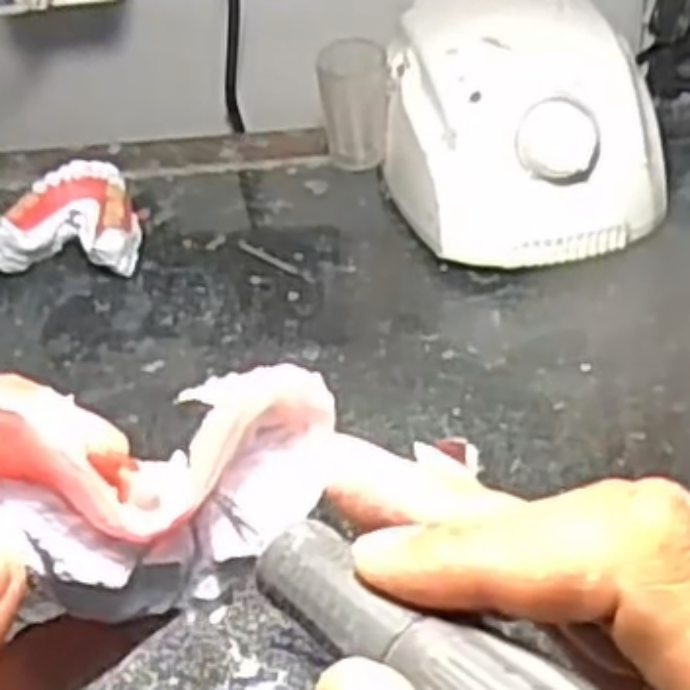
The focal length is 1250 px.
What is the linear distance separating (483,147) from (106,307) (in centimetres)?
17.5

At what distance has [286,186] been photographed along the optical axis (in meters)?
0.620

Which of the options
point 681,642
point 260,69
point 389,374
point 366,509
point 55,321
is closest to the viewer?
point 681,642

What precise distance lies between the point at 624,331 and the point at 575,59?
4.63 inches

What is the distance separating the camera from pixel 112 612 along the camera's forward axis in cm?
23.2

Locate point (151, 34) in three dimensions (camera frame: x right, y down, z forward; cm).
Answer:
(-9.9, -15.9, 65.2)

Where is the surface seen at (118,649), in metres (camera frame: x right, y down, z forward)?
(-0.047, 0.063, 0.255)

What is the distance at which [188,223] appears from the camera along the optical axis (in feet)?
1.977

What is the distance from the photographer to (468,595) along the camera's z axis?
0.607 feet

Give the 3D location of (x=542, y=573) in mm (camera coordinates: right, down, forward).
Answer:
(28, 32, 176)

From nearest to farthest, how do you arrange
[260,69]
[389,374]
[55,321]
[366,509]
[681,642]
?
1. [681,642]
2. [366,509]
3. [389,374]
4. [55,321]
5. [260,69]

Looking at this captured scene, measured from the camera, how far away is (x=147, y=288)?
0.555m

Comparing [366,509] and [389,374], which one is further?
[389,374]

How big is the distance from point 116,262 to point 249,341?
0.076 m

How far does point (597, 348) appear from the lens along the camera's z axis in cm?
49.4

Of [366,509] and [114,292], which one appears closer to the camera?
[366,509]

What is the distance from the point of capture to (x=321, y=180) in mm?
621

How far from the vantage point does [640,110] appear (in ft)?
1.744

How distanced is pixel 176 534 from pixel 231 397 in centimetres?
2.9

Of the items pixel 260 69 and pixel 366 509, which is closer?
pixel 366 509

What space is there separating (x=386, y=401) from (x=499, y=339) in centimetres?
6.0

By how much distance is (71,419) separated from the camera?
21.4cm

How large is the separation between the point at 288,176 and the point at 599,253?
0.555 ft
